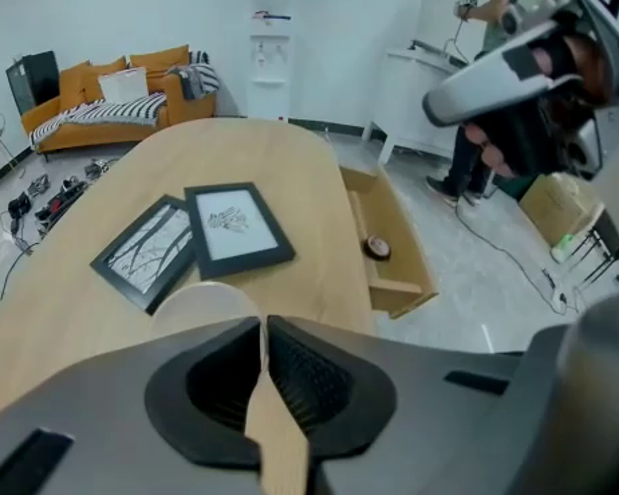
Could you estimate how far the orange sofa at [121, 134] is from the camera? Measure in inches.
31.7
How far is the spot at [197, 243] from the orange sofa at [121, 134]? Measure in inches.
54.5
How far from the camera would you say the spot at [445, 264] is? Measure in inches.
36.4
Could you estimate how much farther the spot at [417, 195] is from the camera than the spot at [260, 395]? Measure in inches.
42.8
